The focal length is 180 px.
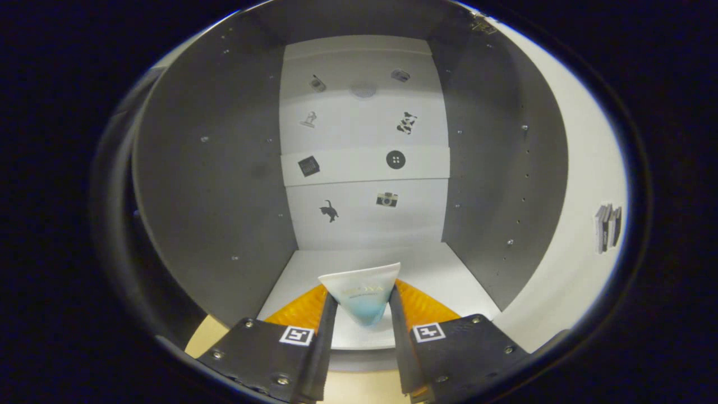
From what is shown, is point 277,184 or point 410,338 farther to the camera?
point 277,184

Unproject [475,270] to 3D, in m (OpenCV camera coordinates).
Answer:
(0.189, 0.118, 0.252)

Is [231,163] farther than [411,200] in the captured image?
No

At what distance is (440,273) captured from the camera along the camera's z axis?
280mm

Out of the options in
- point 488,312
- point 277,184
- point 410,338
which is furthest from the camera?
point 277,184

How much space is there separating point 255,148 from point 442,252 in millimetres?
410

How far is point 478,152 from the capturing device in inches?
9.28

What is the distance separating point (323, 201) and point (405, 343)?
0.335m

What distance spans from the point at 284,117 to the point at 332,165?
165 mm

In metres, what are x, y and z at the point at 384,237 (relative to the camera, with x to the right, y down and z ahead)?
(0.046, 0.069, 0.390)

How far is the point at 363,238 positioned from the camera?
0.390 meters

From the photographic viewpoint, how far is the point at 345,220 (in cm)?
38.0

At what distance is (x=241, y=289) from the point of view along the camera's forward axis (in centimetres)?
18.7

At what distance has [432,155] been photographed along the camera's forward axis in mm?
341

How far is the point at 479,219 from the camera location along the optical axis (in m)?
0.249

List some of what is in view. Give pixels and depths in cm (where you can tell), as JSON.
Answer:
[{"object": "white-and-blue tube", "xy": [362, 294]}, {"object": "open cabinet", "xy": [212, 184], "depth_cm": 16.1}]

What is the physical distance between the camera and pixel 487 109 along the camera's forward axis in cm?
18.1

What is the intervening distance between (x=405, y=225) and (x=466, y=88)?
1.107 ft
